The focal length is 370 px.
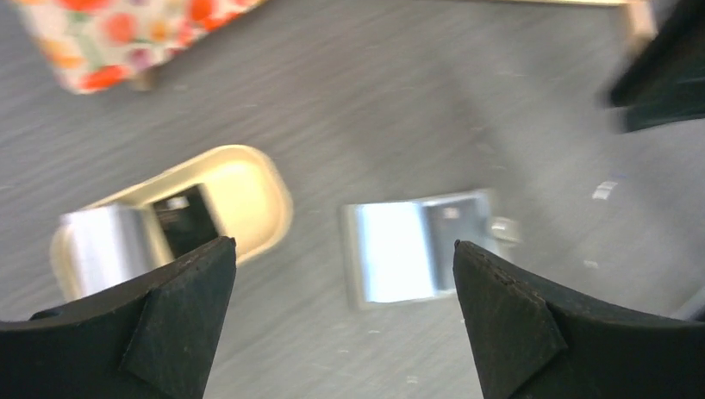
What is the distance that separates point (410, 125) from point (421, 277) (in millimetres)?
166

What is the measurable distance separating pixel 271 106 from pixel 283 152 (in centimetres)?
5.4

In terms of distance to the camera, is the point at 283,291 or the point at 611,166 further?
the point at 611,166

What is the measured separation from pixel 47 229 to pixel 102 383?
1.182 ft

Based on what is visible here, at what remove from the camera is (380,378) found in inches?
13.80

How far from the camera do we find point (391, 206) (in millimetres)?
377

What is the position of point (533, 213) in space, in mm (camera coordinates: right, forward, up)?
(199, 411, -15)

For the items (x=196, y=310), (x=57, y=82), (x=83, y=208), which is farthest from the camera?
(x=57, y=82)

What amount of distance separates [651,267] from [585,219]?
91mm

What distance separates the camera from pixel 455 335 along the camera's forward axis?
1.211 feet

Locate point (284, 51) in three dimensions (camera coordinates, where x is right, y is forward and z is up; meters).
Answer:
(-0.076, 0.415, 0.165)

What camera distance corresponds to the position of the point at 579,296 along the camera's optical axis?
0.09 meters

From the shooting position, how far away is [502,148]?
0.42m

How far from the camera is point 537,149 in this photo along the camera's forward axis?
0.43m

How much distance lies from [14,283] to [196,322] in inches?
13.25

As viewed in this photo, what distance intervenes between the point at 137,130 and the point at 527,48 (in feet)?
1.50

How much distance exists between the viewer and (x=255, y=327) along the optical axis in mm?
346

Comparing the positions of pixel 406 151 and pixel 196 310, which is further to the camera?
pixel 406 151

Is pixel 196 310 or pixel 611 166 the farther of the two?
pixel 611 166

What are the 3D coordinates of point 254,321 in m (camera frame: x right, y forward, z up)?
(-0.092, 0.347, -0.114)

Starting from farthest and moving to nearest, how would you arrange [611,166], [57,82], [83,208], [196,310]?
[611,166] → [57,82] → [83,208] → [196,310]

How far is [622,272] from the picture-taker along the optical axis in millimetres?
409

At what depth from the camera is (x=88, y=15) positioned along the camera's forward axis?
25.7 cm
